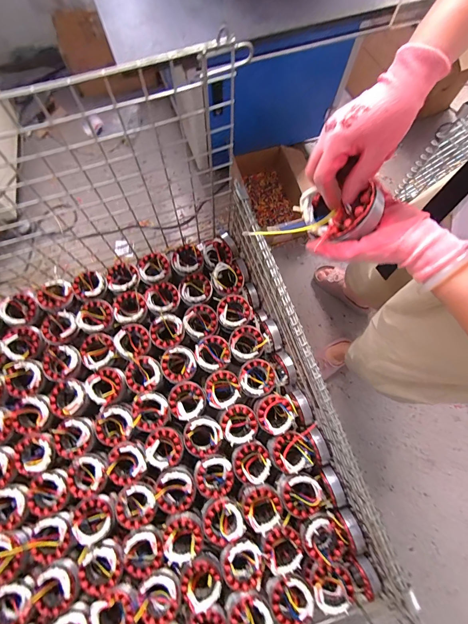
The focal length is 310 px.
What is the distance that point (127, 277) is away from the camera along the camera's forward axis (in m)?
0.901

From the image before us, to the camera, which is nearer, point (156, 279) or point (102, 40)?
point (156, 279)

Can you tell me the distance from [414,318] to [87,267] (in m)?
0.816

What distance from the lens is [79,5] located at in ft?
3.738

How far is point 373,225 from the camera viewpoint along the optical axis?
34.9 cm

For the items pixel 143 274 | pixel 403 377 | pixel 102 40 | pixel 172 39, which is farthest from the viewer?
pixel 102 40

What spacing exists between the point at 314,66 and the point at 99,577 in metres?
1.515

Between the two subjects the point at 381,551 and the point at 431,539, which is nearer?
the point at 381,551

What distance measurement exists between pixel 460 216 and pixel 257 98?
35.63 inches

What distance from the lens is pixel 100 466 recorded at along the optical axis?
69.4cm

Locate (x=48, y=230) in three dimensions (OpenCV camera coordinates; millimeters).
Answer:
(-414, -182, 694)

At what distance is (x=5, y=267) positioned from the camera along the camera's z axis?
76.8 centimetres

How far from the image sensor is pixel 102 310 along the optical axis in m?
0.794

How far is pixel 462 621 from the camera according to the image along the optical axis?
933 mm

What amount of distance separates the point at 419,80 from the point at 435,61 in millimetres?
17

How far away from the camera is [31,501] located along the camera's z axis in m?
0.678

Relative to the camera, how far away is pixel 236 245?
96.1 centimetres

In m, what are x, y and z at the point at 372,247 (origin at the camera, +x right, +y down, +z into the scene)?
(0.148, -0.069, 0.332)

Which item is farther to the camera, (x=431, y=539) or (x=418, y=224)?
(x=431, y=539)

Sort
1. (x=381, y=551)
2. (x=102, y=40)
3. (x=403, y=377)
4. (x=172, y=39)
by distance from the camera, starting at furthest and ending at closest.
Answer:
(x=102, y=40) → (x=403, y=377) → (x=381, y=551) → (x=172, y=39)

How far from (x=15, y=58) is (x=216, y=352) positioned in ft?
5.658

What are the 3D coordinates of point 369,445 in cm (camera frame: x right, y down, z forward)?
(47.5, 46.5, 108.5)

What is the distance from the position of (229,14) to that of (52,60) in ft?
5.089
